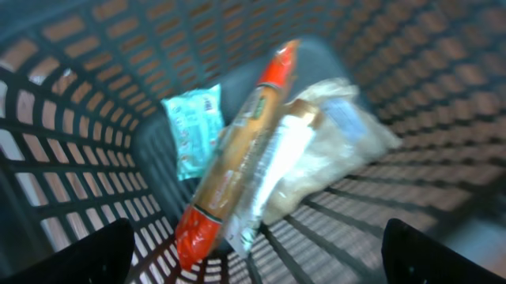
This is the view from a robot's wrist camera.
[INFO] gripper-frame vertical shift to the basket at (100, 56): Up by 1.6 inches
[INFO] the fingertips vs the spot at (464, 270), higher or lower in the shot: Higher
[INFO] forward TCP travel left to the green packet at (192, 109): 11.0 inches
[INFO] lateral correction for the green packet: Left
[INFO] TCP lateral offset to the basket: Left by 5.5 inches
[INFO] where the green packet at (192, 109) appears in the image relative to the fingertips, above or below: Above
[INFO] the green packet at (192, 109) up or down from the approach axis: Down
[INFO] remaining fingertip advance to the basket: 6.8 inches
